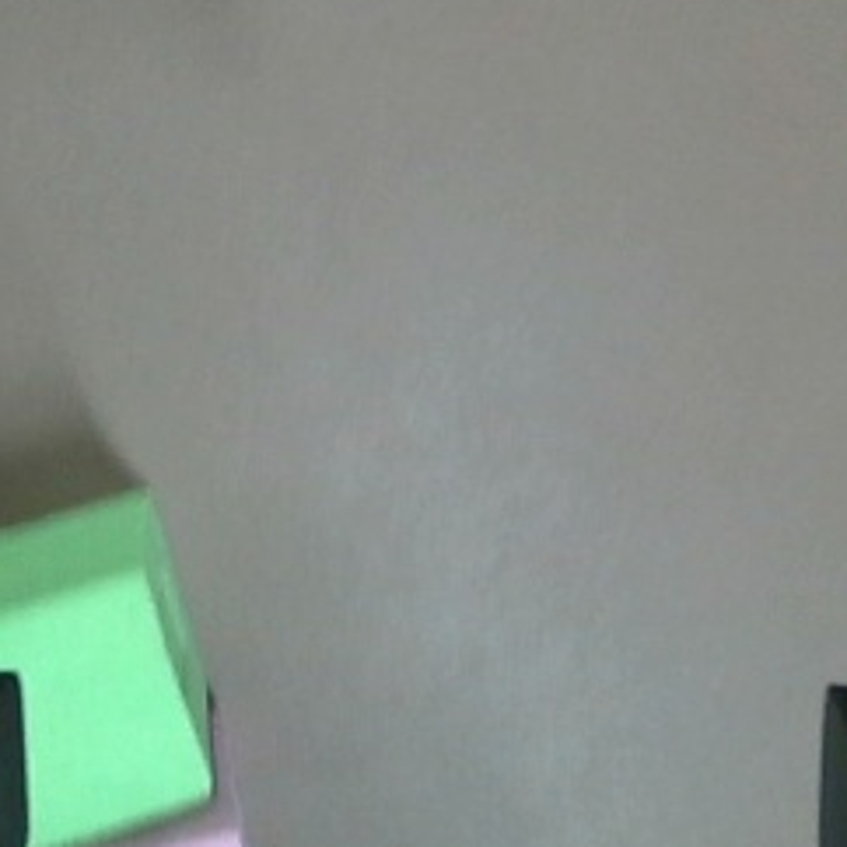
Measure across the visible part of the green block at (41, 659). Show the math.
Physical span ≈ 8.0 cm
Edge pixels: (3, 529), (94, 841)
Span in the image = √((94 - 3)² + (841 - 529)²) = 325 px
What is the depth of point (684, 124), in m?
0.38
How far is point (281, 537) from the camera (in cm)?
37.2
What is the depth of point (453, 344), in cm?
37.6
